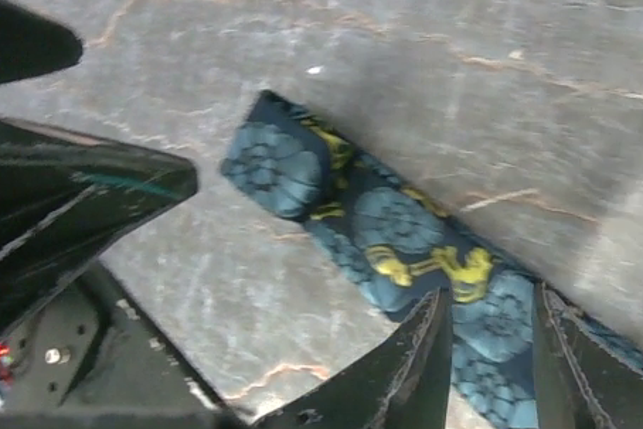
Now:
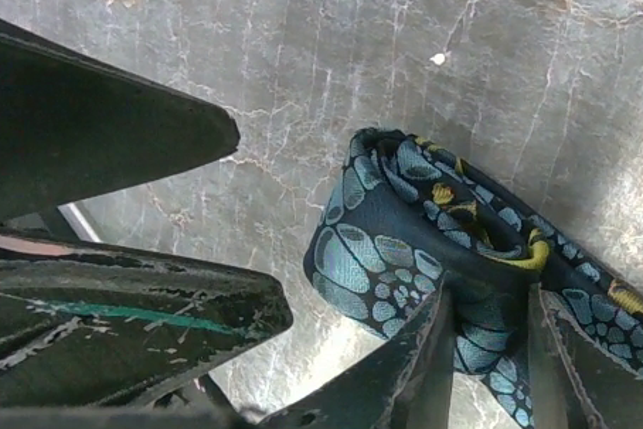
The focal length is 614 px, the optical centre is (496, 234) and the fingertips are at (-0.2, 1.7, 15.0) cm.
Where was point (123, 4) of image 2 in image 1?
[98, 46]
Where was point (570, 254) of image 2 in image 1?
[380, 171]
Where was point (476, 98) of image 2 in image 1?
[335, 91]
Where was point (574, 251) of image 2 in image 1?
[383, 169]
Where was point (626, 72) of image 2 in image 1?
[413, 71]
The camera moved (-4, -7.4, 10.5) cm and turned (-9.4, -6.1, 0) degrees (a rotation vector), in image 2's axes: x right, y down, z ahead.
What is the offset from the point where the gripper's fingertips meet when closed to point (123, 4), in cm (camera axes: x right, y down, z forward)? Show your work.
Match in image 1: (98, 46)
Lens distortion: small
Without the rotation = (98, 46) rotated by (9.4, 6.1, 0) degrees = (163, -55)
Shift in y = -55 - 4 = -59 px
Pixels from centre = -55 - 234 = -289 px
Depth = (focal length × move down - pixels from centre × move ahead) / shift = (614 × (-7.4) - (-289) × 10.5) / (-59) = (-4543.6 - (-3034.5)) / (-59) = -1509.1 / (-59) = 25.6 cm
Right of the camera ≈ -15.7 cm
Down from the camera ≈ -9.7 cm
Offset = (right, down, depth) - fingertips = (-15.7, -9.7, 25.6) - (-0.2, 1.7, 15.0) = (-15.5, -11.4, 10.6) cm
Is that point where the fingertips would close? no
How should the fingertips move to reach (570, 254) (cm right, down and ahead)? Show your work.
Match in image 1: (380, 171)
Lens distortion: small
Without the rotation = (380, 171) rotated by (9.4, 6.1, 0) degrees = (444, 68)
Shift in y = 68 - 254 = -186 px
Pixels from centre = 68 - 234 = -166 px
Depth = (focal length × move down - pixels from centre × move ahead) / shift = (614 × (-7.4) - (-166) × 10.5) / (-186) = (-4543.6 - (-1743)) / (-186) = -2800.6 / (-186) = 15.1 cm
Right of the camera = (x - centre x) × depth / focal length = (570 - 496) × 15.1 / 614 = 1.8 cm
Down from the camera = (y - centre y) × depth / focal length = (254 - 234) × 15.1 / 614 = 0.5 cm
Offset = (right, down, depth) - fingertips = (1.8, 0.5, 15.1) - (-0.2, 1.7, 15.0) = (2.0, -1.2, 0.1) cm
Is that point where the fingertips would close? maybe
